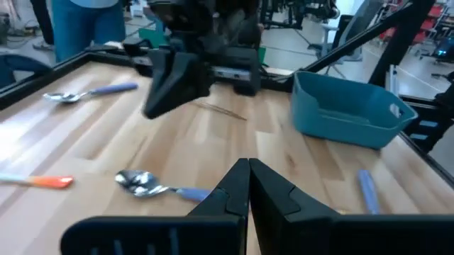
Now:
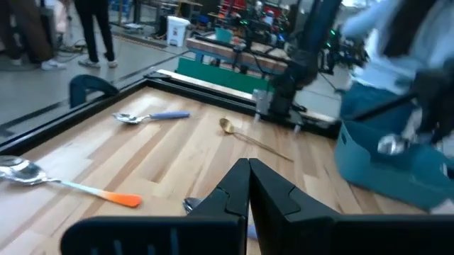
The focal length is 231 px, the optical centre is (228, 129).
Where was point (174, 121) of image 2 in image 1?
[118, 94]
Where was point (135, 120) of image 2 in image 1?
[72, 98]
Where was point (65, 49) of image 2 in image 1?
[15, 33]
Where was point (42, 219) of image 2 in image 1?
out of view
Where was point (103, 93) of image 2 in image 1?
[32, 72]
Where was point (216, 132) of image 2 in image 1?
hidden
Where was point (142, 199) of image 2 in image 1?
[74, 179]
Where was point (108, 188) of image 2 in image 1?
[36, 173]
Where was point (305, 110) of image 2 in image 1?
[266, 67]
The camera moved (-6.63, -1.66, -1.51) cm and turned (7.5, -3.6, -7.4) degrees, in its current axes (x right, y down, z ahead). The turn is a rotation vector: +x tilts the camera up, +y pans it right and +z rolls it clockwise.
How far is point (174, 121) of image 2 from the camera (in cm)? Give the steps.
Match in image 1: (118, 94)
Lens distortion: small
Without the rotation = (118, 94) rotated by (-7.5, 3.6, 7.4) degrees = (140, 113)
Parallax in x = 140 - 174 = -34 px
Pixels from centre = 140 - 228 = -88 px
Depth = (focal length * move right - pixels from centre * move ahead) / parallax = (231 * (-6.63) - (-88) * (-1.51)) / (-34) = (-1531.53 - 132.88) / (-34) = -1664.41 / (-34) = 49.0 cm
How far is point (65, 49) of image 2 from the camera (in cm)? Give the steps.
Match in image 1: (15, 33)
Lens distortion: small
Without the rotation = (15, 33) rotated by (-7.5, 3.6, 7.4) degrees = (60, 48)
Parallax in x = 60 - 65 = -5 px, too small to triangulate
Depth by eye: about 345.5 cm
